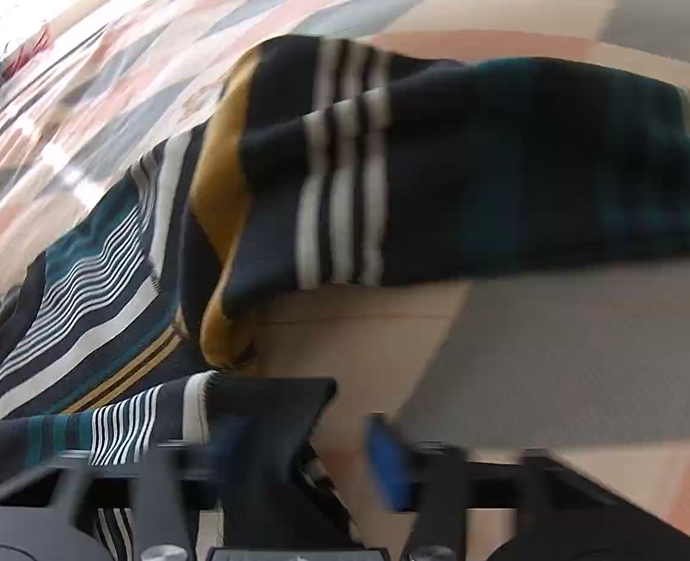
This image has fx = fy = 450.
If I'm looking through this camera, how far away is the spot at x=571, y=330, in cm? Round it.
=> Approx. 18 centimeters.
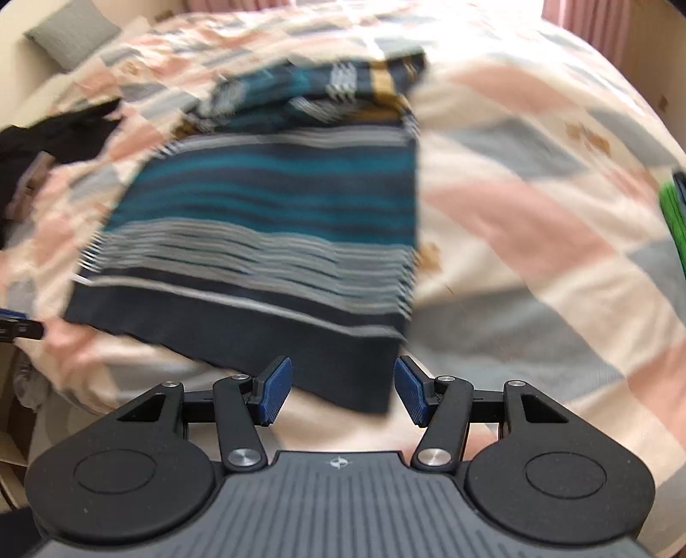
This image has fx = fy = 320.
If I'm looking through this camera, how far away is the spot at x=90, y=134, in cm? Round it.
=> Approx. 58 centimeters.
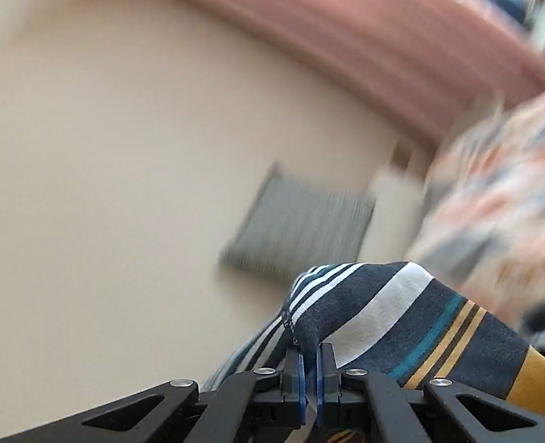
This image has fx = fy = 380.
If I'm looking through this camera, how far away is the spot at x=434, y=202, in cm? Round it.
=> Approx. 106 centimeters.
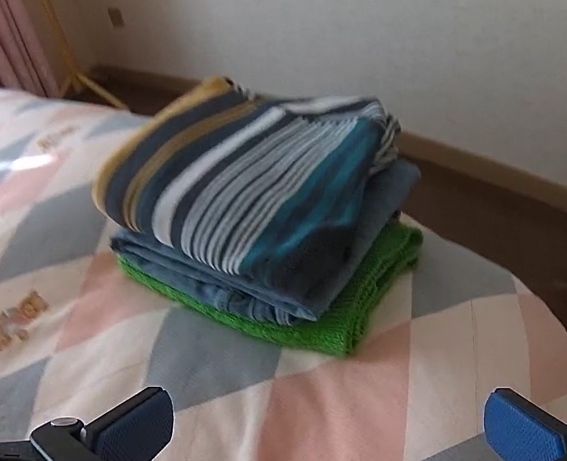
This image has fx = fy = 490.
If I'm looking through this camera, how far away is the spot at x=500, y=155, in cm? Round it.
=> Approx. 134 centimeters.
